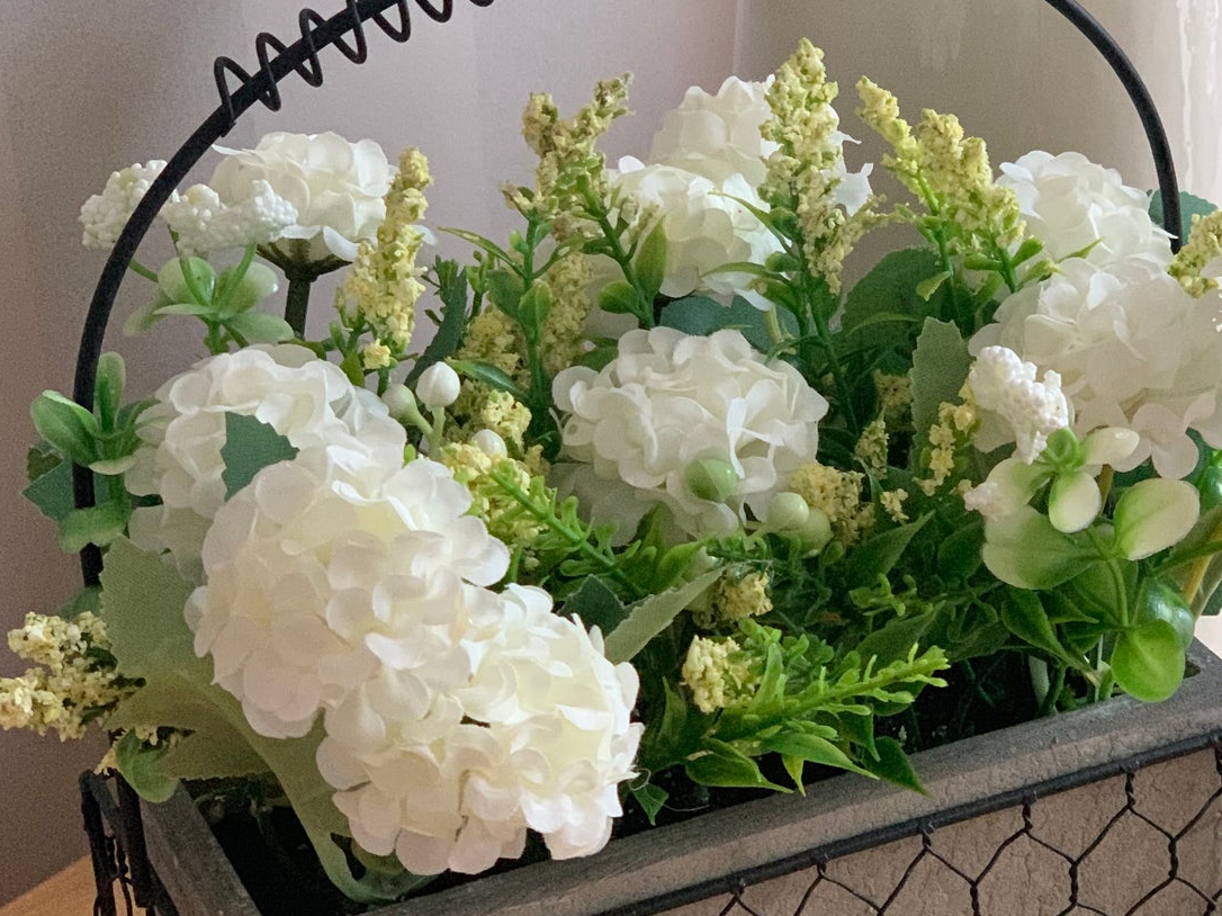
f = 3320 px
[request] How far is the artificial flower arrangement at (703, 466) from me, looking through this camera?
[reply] About 24.9 inches
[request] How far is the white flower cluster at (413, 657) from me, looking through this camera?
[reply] About 22.3 inches
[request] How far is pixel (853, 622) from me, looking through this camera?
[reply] About 26.2 inches
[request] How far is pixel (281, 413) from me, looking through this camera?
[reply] About 24.6 inches
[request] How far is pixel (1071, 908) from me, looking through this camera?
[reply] About 27.1 inches
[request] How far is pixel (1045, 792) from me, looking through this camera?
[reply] About 26.3 inches
